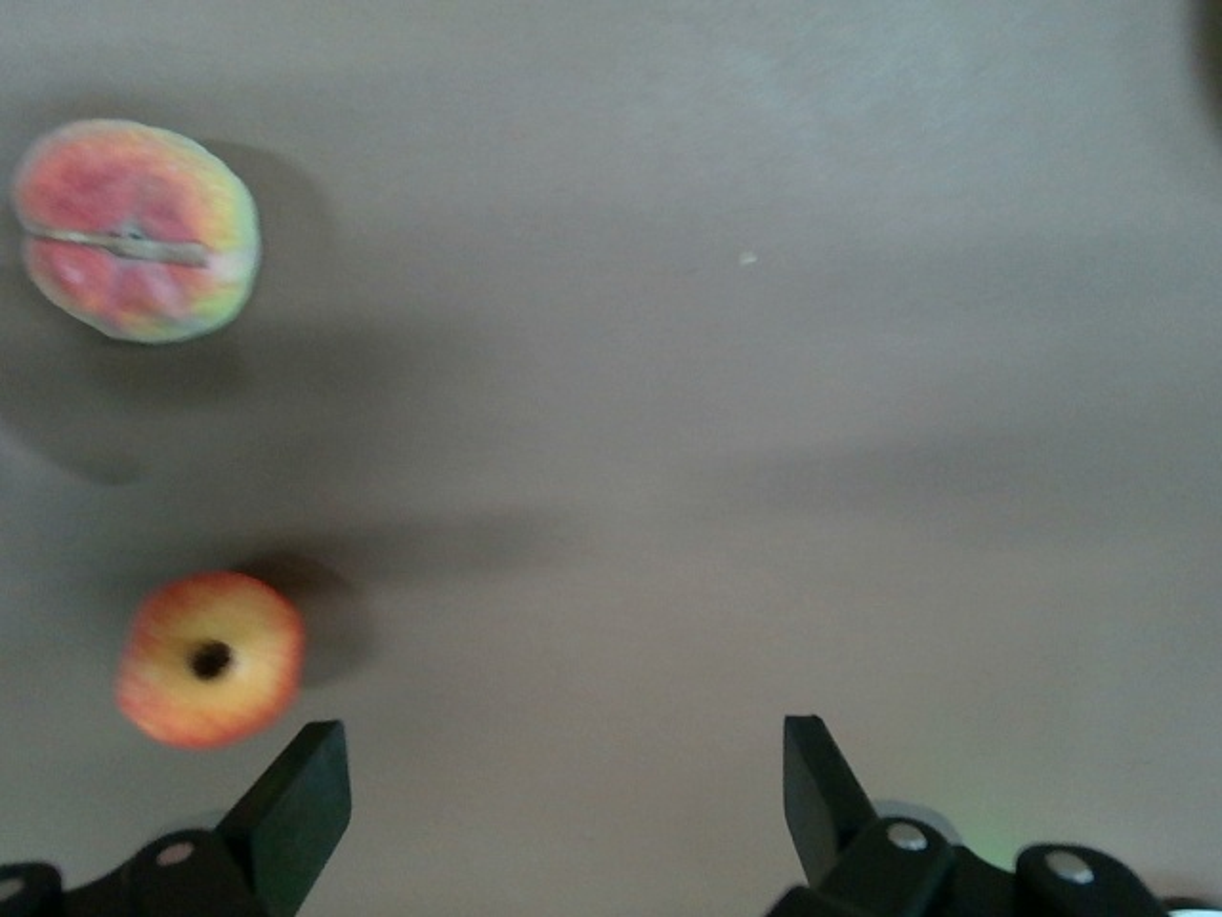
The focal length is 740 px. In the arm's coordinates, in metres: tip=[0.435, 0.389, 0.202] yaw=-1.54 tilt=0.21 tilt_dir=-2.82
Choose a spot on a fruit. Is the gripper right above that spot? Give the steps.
Fruit: at (138, 220)
Spot straight below the gripper: (561, 453)
Error right in the image: about -0.143 m
Error up in the image: about 0.108 m
Image right, in the arm's axes = (cos(yaw), sin(yaw)) = (cos(-1.54), sin(-1.54)) = (0.031, -1.000)
Image up, in the arm's axes = (-sin(yaw), cos(yaw)) = (1.000, 0.031)
Move = error right * image right + error up * image up = -0.143 * (0.031, -1.000) + 0.108 * (1.000, 0.031) = (0.104, 0.146) m
Target = tip + move = (0.435, 0.389) + (0.104, 0.146) = (0.539, 0.535) m
Distance to move = sqrt(0.104^2 + 0.146^2) = 0.179 m
Lined up (within 0.02 m)? 0.179 >= 0.02, so no
